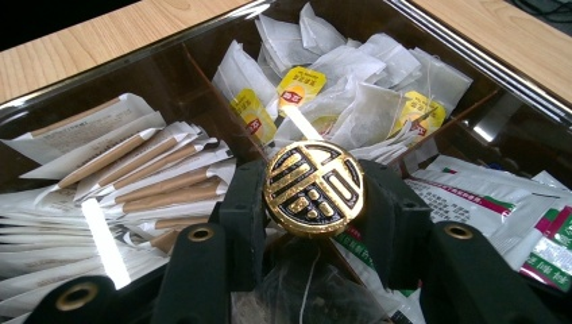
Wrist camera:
Between the surface at column 239, row 199 and the surface at column 474, row 137, how far is it? Answer in centimetres. 15.8
How far apart, point to point, are the surface at column 138, row 66 and the surface at column 70, row 185? Answer in centimetres. 7.1
The surface at column 138, row 66 — depth? Answer in centimetres. 16.0
distance the surface at column 19, row 77 and the surface at column 281, row 35
Answer in centimetres. 22.0
